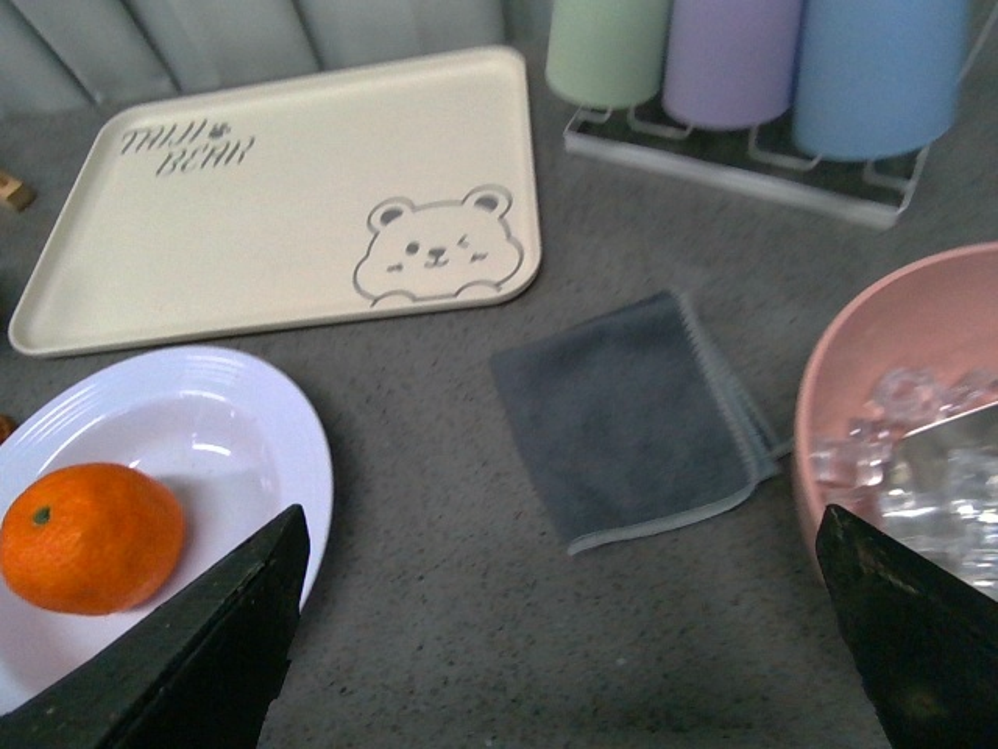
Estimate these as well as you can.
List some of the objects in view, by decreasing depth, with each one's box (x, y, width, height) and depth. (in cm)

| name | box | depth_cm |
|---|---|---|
| cream tray | [8, 47, 533, 309] | 46.3 |
| cup rack | [564, 100, 364, 129] | 41.5 |
| green cup | [546, 0, 125, 109] | 36.8 |
| white plate | [0, 346, 332, 369] | 36.3 |
| gray cloth | [491, 293, 289, 261] | 33.1 |
| blue cup | [792, 0, 176, 161] | 30.6 |
| orange fruit | [0, 463, 186, 152] | 28.2 |
| pink bowl | [794, 242, 204, 312] | 26.8 |
| metal scoop | [894, 403, 104, 89] | 26.3 |

